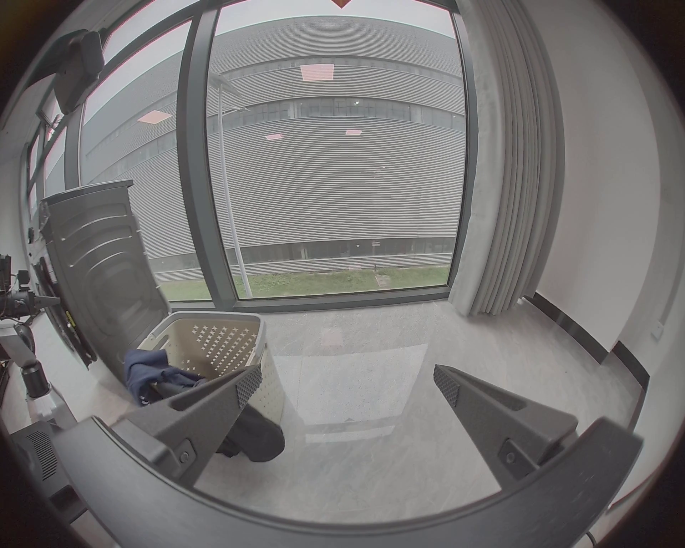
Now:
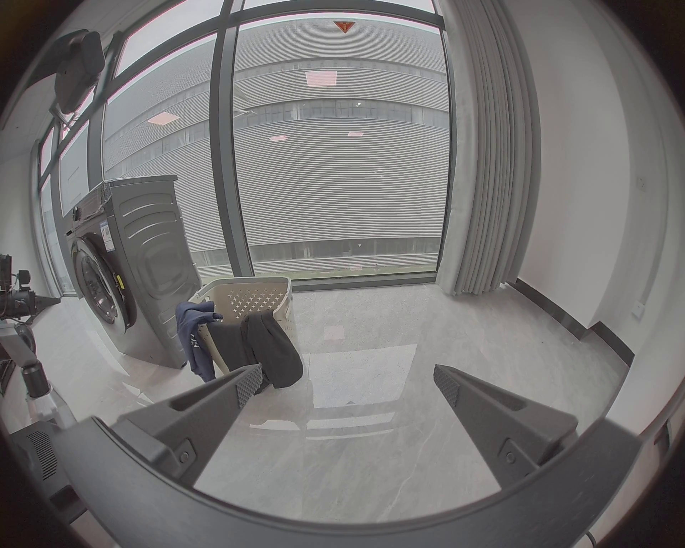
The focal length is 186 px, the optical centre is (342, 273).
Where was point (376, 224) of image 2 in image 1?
[380, 232]
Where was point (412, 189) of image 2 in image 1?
[423, 190]
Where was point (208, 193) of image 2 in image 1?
[179, 197]
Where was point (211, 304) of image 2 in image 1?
[164, 353]
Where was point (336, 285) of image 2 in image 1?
[331, 304]
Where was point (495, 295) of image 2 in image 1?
[513, 313]
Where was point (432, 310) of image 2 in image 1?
[446, 337]
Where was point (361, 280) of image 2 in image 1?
[362, 298]
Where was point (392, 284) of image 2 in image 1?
[398, 302]
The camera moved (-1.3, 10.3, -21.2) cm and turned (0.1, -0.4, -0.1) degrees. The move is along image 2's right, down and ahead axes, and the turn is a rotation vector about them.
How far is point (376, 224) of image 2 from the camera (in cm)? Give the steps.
Match in image 1: (380, 232)
Lens distortion: small
Without the rotation = (380, 232) rotated by (-0.1, 0.4, 0.1) degrees = (381, 232)
Parallax in y = 232 - 224 = 8 px, too small to triangulate
Depth ≈ 123.3 cm
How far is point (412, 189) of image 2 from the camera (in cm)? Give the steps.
Match in image 1: (423, 190)
Lens distortion: too large to triangulate
Depth ≈ 114.5 cm
